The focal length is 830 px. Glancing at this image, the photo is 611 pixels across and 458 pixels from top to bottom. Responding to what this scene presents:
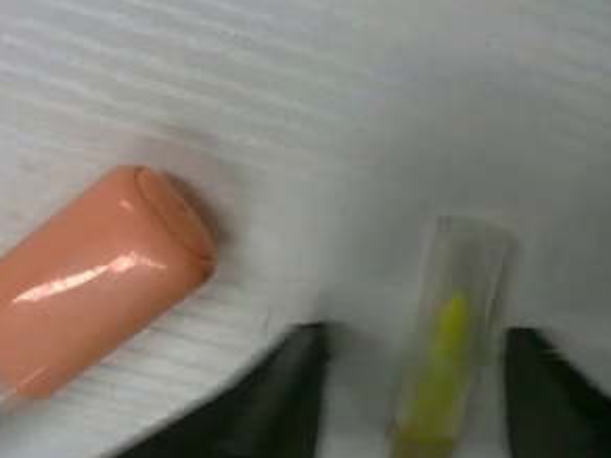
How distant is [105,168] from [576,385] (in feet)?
0.287

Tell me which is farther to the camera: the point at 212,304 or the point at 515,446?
the point at 212,304

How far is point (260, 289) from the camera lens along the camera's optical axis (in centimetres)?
15.0

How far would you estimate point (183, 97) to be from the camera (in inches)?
5.62

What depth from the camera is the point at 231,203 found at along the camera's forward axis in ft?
0.482

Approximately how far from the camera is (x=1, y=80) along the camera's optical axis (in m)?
0.146

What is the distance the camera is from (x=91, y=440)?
0.163 m

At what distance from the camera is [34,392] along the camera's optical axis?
0.478 ft

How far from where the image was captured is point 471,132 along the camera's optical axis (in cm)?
13.8

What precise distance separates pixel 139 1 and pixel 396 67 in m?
0.044

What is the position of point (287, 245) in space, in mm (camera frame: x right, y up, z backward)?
(-3, -3, -148)

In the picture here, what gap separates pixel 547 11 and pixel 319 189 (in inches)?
1.92

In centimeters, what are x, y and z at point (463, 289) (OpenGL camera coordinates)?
(2.8, -1.1, -14.6)

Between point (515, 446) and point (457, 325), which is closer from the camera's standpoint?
point (515, 446)

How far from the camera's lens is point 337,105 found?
5.51 inches

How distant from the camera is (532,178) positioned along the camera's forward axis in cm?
13.9

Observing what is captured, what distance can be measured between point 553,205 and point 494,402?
0.127ft

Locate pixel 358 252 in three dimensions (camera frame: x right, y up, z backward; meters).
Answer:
(0.010, -0.004, -0.146)

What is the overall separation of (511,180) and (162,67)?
62mm

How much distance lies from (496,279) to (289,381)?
4.9 centimetres
